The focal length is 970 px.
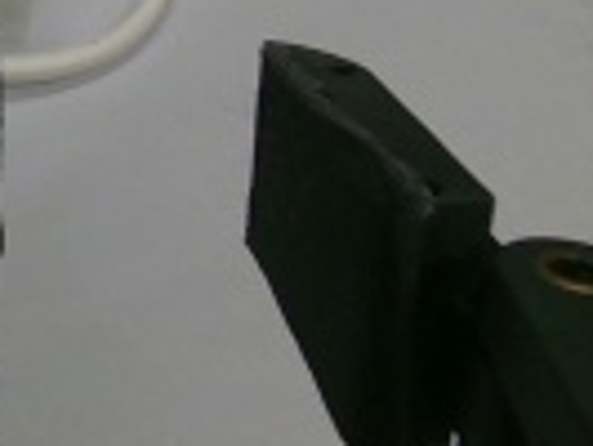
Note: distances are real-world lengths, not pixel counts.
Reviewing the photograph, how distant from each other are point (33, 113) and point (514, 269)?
17.6 cm

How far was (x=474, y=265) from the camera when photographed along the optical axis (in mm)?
86

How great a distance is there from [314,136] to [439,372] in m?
0.025

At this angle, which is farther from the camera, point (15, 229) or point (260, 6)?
point (260, 6)

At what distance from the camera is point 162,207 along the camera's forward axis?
0.776 ft

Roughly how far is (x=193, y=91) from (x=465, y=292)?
17.8cm

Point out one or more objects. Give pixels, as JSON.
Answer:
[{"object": "cord", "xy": [127, 37]}]

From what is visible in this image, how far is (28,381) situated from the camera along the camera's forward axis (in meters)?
0.207

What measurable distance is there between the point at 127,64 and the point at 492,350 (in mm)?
188

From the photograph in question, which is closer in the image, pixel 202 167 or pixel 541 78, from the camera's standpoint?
pixel 202 167

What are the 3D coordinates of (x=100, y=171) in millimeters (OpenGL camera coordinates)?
(-48, 12, -234)

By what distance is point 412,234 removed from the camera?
0.084 m

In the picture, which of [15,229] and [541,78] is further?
[541,78]

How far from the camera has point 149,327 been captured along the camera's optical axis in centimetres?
22.2

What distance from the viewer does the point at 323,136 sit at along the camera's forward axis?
96 millimetres

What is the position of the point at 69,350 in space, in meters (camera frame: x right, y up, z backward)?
(-0.050, -0.028, -0.213)

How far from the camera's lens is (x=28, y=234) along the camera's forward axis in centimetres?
22.1

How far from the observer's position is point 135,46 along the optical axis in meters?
0.255
